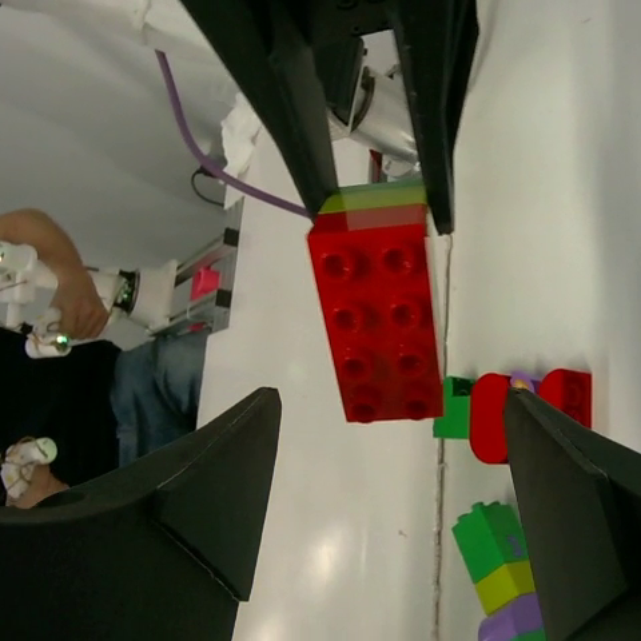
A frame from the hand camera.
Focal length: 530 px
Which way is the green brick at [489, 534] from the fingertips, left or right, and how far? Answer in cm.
Just about 6.0 cm right.

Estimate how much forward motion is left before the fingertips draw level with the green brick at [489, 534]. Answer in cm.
Something like 3.6 cm.

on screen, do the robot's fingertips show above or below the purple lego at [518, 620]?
The robot's fingertips appear above the purple lego at [518, 620] in the shot.

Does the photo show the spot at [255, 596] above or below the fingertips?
The spot at [255, 596] appears below the fingertips in the photo.

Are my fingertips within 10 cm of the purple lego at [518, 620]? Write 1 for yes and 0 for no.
0

